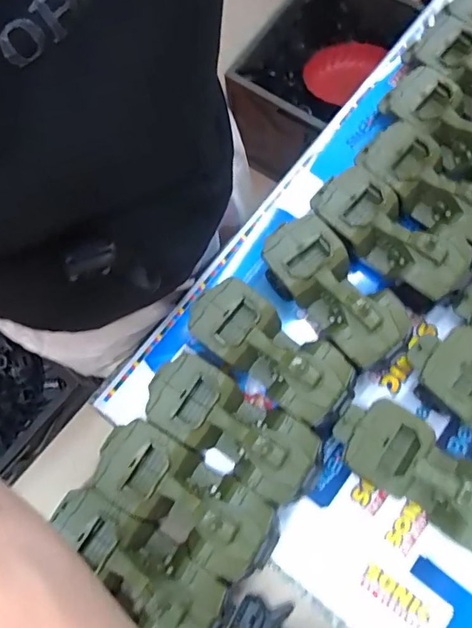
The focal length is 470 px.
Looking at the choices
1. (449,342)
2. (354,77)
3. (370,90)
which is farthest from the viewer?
(354,77)

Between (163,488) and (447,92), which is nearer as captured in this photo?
(163,488)

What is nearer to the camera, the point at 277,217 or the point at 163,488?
the point at 163,488

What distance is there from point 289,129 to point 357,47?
0.34 m

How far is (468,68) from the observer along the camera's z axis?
22.19 inches

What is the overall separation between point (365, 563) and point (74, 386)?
0.64 meters

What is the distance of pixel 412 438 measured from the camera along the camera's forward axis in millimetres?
469

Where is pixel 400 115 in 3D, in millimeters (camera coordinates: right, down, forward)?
(191, -231, 543)

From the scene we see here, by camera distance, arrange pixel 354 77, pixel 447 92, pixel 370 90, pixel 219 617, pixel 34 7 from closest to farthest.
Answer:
pixel 34 7
pixel 219 617
pixel 447 92
pixel 370 90
pixel 354 77

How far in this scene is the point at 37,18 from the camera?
177mm

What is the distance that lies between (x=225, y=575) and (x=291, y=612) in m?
0.10

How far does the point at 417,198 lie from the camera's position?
543mm

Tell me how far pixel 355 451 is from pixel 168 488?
183mm

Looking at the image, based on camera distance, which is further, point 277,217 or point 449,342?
point 277,217

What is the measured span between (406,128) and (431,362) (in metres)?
0.27

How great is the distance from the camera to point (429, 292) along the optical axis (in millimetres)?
495

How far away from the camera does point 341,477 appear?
51.0 cm

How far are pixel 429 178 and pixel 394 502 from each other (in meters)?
0.36

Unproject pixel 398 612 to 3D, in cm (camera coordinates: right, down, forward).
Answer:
(16.4, 30.0, 47.6)

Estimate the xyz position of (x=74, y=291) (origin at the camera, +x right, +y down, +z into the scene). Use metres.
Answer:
(-0.132, -0.019, 0.389)

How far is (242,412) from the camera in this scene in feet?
1.68

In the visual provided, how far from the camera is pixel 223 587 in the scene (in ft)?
1.42

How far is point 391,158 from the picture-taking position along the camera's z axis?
53.1cm
